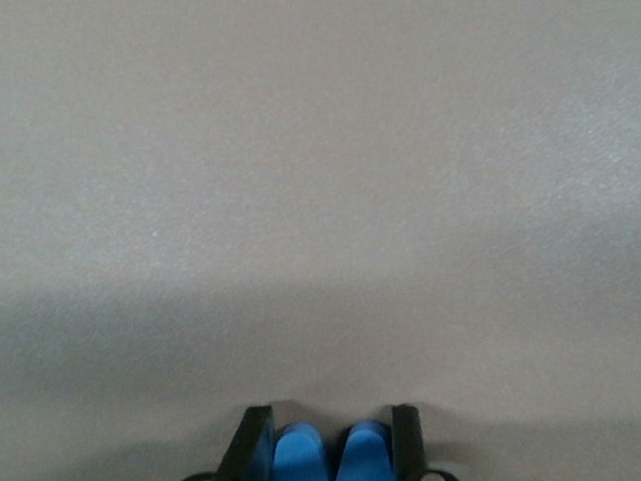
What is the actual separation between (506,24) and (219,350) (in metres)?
0.125

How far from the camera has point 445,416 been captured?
0.157m

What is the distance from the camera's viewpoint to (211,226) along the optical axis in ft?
0.555

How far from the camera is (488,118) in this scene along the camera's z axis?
0.510 ft

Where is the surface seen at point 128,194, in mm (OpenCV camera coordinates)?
(-57, -14, 173)

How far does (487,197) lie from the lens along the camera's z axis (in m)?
0.155

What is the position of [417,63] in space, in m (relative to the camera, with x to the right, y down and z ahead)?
(0.028, -0.051, 0.159)

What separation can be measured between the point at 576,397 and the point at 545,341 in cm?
1.7

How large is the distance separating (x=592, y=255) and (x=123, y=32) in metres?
0.152

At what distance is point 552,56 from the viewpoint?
0.152m

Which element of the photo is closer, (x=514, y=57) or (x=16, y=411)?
(x=514, y=57)

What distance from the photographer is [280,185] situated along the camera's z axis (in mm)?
166

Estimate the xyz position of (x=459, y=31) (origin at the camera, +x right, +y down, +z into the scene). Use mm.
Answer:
(40, -60, 157)

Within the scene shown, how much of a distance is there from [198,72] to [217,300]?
0.068m

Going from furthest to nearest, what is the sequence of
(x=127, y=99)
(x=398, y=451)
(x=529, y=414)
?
(x=127, y=99) → (x=529, y=414) → (x=398, y=451)

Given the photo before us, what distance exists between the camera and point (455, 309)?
157 mm

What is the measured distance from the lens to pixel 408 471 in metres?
0.122

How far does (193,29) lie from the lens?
170 millimetres

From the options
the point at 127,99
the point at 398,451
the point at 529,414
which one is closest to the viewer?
the point at 398,451

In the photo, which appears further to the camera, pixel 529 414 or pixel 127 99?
pixel 127 99

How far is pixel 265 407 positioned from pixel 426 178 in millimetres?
77
